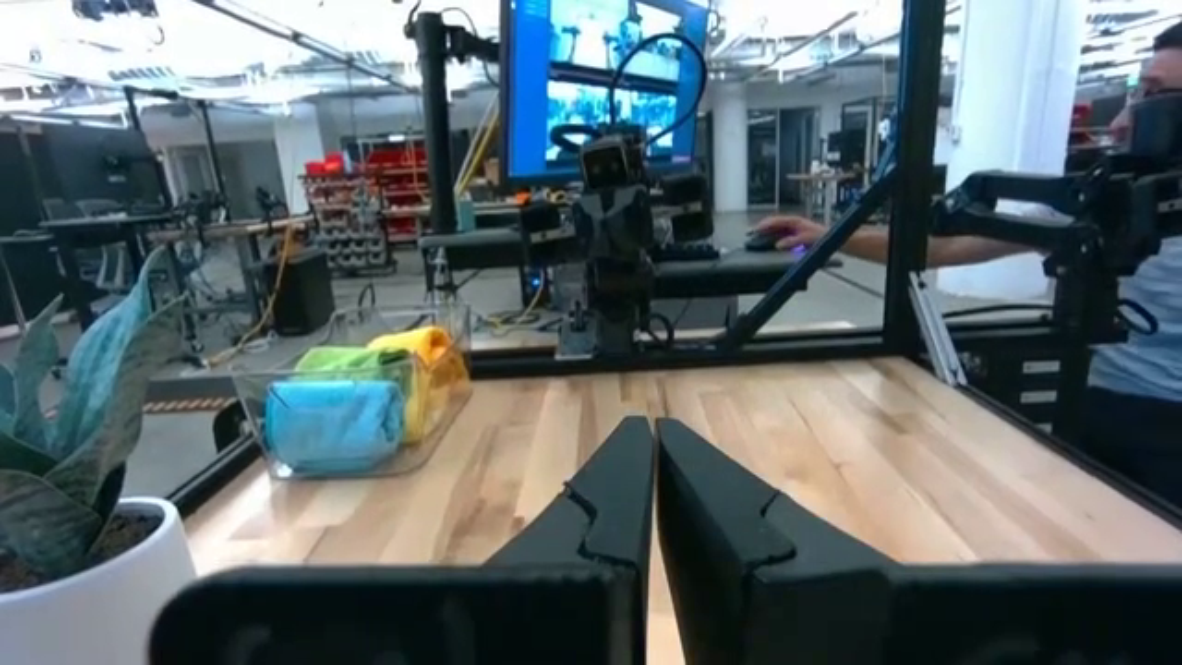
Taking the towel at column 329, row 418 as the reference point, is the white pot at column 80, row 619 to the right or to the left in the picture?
Left
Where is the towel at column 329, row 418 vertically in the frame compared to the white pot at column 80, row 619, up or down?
Up
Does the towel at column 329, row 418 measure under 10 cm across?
Yep
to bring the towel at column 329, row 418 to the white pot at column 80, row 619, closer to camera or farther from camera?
Closer
